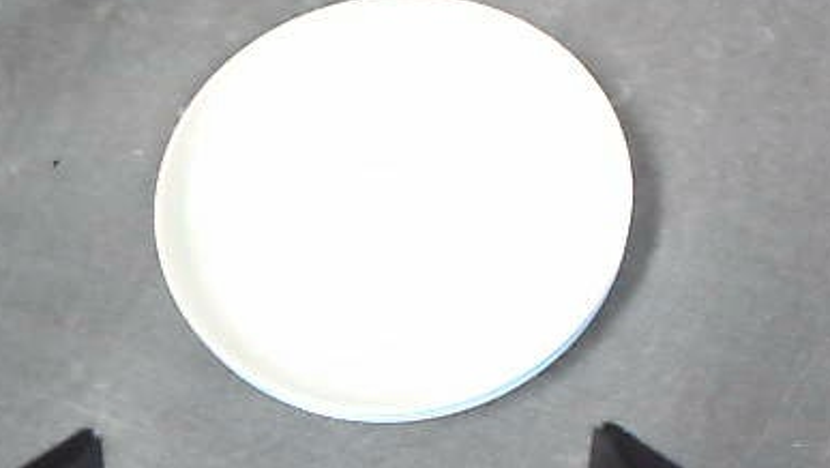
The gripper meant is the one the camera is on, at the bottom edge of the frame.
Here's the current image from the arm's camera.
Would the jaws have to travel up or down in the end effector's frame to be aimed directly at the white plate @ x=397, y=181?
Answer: down
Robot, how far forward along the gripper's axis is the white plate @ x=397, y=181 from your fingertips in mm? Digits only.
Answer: 316
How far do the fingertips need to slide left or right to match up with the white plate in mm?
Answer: 24 to the right
